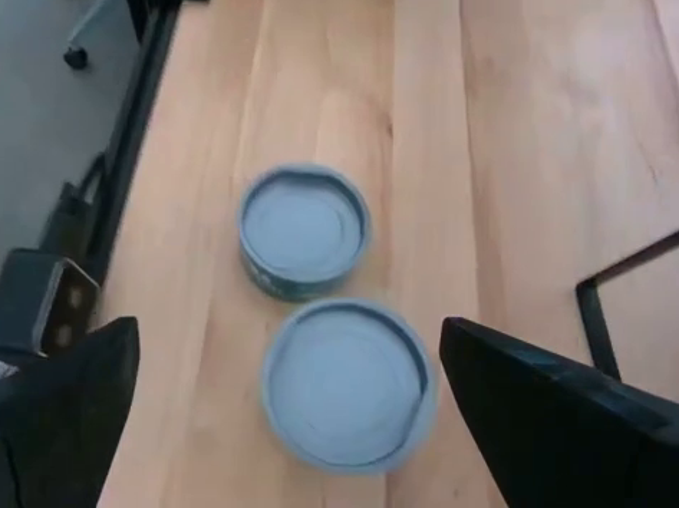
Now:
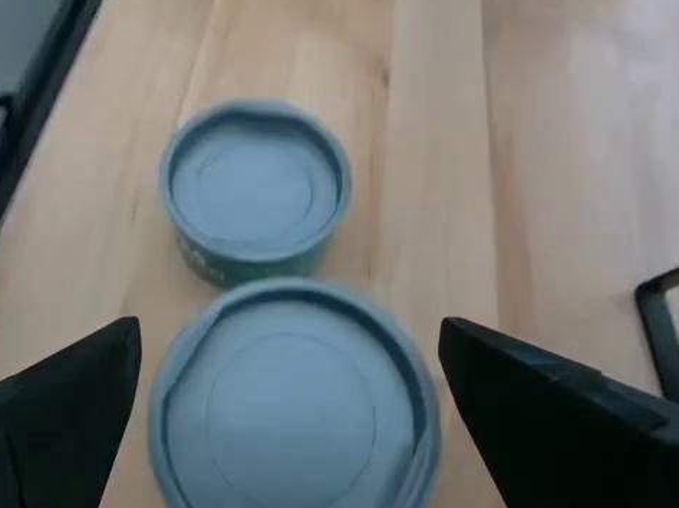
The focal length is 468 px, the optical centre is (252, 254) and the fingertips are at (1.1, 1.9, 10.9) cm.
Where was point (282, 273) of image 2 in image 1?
[326, 290]
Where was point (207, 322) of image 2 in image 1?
[289, 328]
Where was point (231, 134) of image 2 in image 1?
[282, 187]
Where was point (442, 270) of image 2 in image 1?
[438, 279]
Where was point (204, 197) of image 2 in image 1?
[267, 236]
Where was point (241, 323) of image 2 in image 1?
[309, 328]
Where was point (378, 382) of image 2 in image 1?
[396, 360]
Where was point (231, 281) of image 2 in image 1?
[288, 296]
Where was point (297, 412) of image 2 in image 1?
[347, 382]
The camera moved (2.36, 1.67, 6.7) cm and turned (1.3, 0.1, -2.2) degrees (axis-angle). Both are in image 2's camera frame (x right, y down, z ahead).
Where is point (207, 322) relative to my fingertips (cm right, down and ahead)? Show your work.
Same point in image 1: (289, 328)
Lens distortion: small
With the camera's turn undone = (289, 328) rotated by (-1.3, -0.1, 2.2) degrees = (285, 340)
Parallax in x = 285 - 207 = 78 px
Pixels from centre = 285 - 252 = 33 px
Depth = (focal length * move right - pixels from centre * move ahead) / parallax = (468 * 2.36 - 33 * 6.7) / 78 = (1104.48 - 221.1) / 78 = 883.38 / 78 = 11.3 cm
Right of the camera = (x - centre x) * depth / focal length = (207 - 252) * 11.3 / 468 = -1.1 cm
Down from the camera = (y - centre y) * depth / focal length = (322 - 254) * 11.3 / 468 = 1.6 cm
From the fingertips = (right, down, depth) - fingertips = (-1.1, 1.6, 11.3) - (1.1, 1.9, 10.9) = (-2.2, -0.3, 0.4) cm
Between the fingers? maybe
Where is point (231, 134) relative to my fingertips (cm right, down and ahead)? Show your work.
Same point in image 1: (282, 187)
Lens distortion: small
With the camera's turn undone = (282, 187) rotated by (-1.3, -0.1, 2.2) degrees = (283, 199)
Parallax in y = 199 - 134 = 65 px
Pixels from centre = 199 - 254 = -55 px
Depth = (focal length * move down - pixels from centre * move ahead) / parallax = (468 * 1.67 - (-55) * 6.7) / 65 = (781.56 - (-368.5)) / 65 = 1150.06 / 65 = 17.7 cm
Right of the camera = (x - centre x) * depth / focal length = (231 - 252) * 17.7 / 468 = -0.8 cm
Down from the camera = (y - centre y) * depth / focal length = (134 - 254) * 17.7 / 468 = -4.5 cm
From the fingertips = (right, down, depth) - fingertips = (-0.8, -4.5, 17.7) - (1.1, 1.9, 10.9) = (-1.9, -6.4, 6.8) cm
Between the fingers? no
